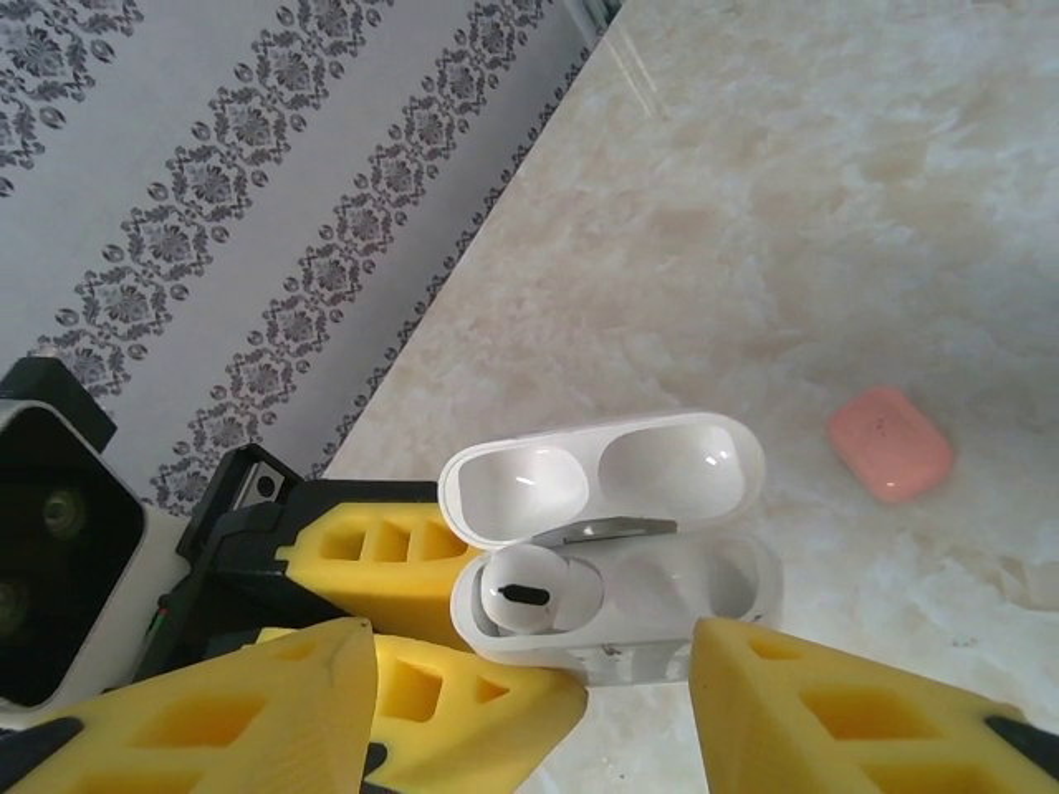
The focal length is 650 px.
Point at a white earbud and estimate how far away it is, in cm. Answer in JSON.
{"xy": [538, 591], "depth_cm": 11.3}
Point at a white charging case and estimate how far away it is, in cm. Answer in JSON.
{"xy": [689, 470], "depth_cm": 11.5}
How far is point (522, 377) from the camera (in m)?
0.527
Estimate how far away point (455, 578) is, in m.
0.134
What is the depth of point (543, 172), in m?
0.632
